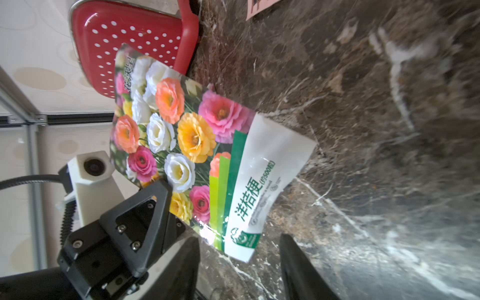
The displacement from the fingertips to the flower-print seed packet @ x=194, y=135 in the end-effector frame is 1.3 inches to the left, 1.6 inches up and 2.0 inches forward.
